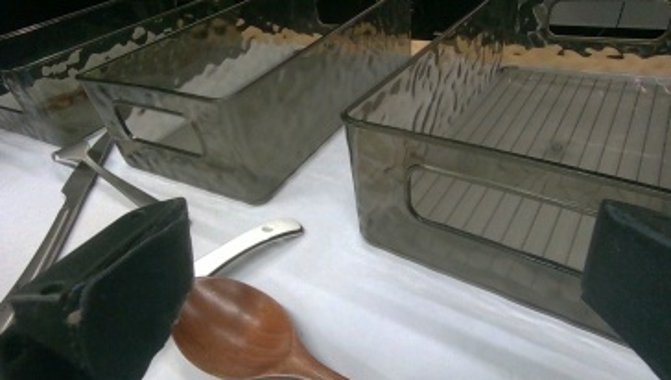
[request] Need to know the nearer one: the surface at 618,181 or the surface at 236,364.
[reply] The surface at 618,181
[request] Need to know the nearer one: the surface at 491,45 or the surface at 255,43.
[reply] The surface at 491,45
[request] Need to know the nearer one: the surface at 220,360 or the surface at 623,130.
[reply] The surface at 220,360
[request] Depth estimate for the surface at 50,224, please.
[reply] 11.1 inches
